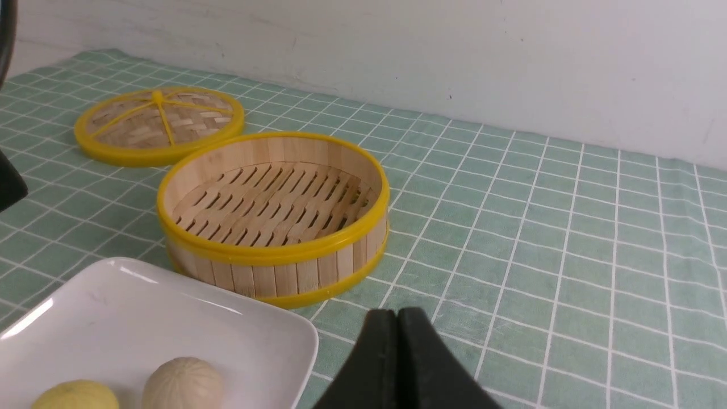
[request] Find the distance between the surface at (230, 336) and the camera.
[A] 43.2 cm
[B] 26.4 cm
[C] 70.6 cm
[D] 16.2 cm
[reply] A
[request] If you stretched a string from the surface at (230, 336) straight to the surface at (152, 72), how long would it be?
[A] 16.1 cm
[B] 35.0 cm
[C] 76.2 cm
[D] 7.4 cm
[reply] C
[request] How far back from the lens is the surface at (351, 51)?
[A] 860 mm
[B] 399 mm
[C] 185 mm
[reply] A
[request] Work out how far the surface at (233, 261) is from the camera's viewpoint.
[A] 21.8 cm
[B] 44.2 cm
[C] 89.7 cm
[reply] B
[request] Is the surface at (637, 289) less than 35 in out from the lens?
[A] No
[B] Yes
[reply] B
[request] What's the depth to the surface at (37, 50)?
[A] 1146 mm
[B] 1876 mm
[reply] A
